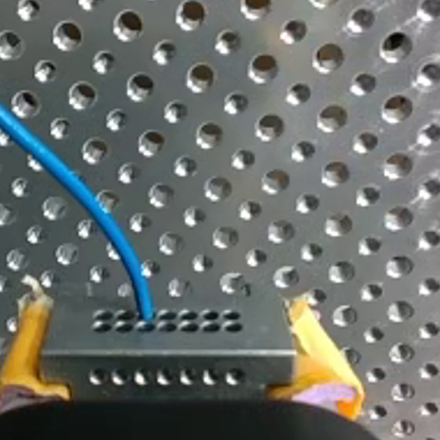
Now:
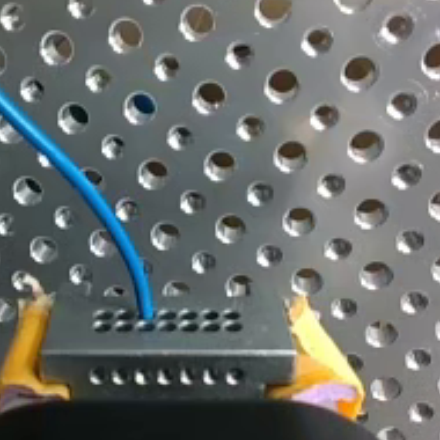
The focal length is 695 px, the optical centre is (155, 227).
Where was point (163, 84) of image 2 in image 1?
out of view
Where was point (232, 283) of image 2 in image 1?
[133, 86]
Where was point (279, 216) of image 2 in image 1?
[170, 11]
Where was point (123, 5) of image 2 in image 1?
out of view
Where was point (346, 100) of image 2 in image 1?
out of view
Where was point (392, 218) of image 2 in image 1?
[274, 9]
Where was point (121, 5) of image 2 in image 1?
out of view
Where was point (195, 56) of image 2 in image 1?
out of view
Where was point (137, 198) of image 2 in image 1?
out of view
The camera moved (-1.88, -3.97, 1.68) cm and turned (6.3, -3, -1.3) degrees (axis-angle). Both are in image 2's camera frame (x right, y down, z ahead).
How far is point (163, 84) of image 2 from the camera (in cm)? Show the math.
Match in image 1: out of view, so can't triangulate
Depth ≈ 19.5 cm
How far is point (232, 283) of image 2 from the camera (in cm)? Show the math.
Match in image 1: (133, 86)
Lens distortion: small
Corrected for the turn = (133, 86) rotated by (-6.3, 3, 1.3) degrees = (172, 164)
Parallax in y = 164 - 283 = -119 px
Pixels from centre = 164 - 227 = -63 px
Depth = (focal length * move down - pixels from centre * move ahead) / parallax = (695 * (-3.97) - (-63) * 1.68) / (-119) = (-2759.15 - (-105.84)) / (-119) = -2653.31 / (-119) = 22.3 cm
